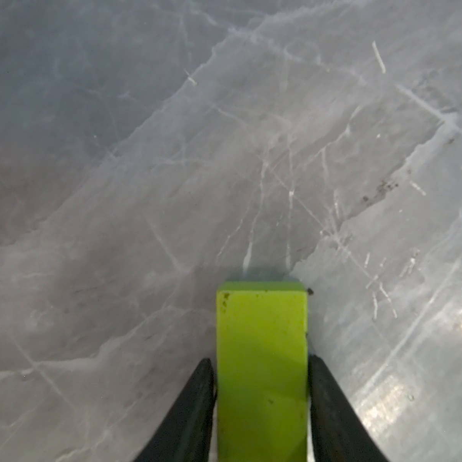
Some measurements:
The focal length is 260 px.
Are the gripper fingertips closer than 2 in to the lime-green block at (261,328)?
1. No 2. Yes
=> 2
